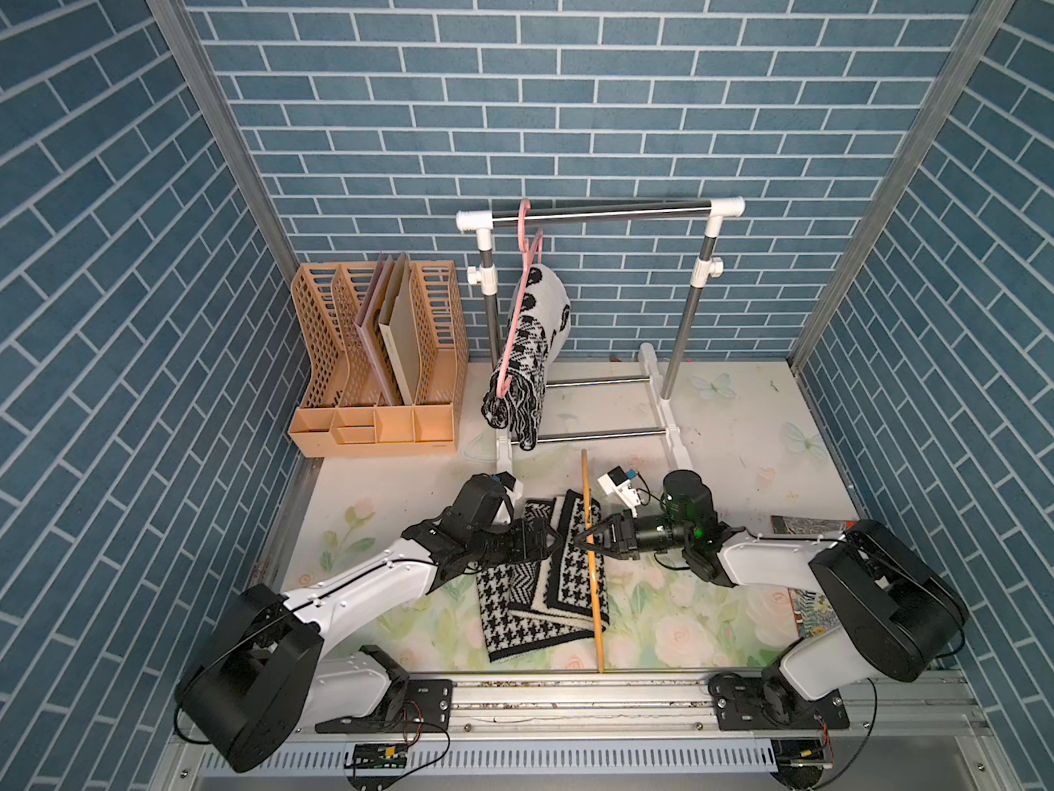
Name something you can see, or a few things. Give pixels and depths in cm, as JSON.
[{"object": "purple folder", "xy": [376, 344], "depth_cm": 91.9}, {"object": "beige folder", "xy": [399, 332], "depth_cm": 89.4}, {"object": "aluminium base rail", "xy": [898, 736], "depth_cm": 74.4}]
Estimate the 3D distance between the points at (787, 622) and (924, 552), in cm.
27.7
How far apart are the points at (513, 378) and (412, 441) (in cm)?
34.7
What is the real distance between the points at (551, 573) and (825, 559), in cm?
46.6
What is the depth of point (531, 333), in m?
0.825
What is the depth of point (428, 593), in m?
0.608
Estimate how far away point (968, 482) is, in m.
0.769
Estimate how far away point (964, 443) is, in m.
0.777
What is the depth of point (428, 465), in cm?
103.6
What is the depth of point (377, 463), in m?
1.027
